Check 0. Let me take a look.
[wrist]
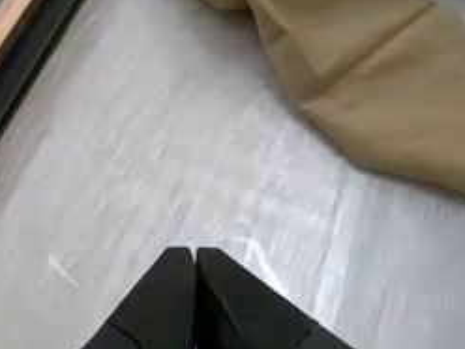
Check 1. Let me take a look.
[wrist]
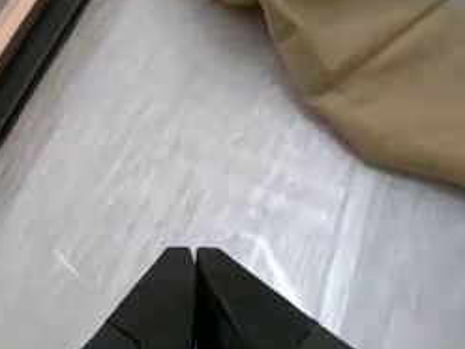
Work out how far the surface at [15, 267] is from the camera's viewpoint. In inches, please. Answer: 11 inches
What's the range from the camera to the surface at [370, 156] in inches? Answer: 13 inches
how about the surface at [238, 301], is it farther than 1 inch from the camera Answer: yep
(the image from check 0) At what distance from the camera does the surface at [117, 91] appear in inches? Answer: 13 inches
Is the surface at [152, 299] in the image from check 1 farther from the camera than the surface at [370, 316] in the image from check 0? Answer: nope
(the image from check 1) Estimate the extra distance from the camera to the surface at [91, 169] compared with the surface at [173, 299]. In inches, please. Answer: 9 inches
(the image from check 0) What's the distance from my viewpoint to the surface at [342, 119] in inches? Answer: 13 inches
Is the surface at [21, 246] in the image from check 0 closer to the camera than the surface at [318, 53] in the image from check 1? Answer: yep
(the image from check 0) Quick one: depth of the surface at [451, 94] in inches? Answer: 14 inches
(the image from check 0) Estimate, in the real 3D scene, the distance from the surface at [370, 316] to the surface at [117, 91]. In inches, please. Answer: 7 inches
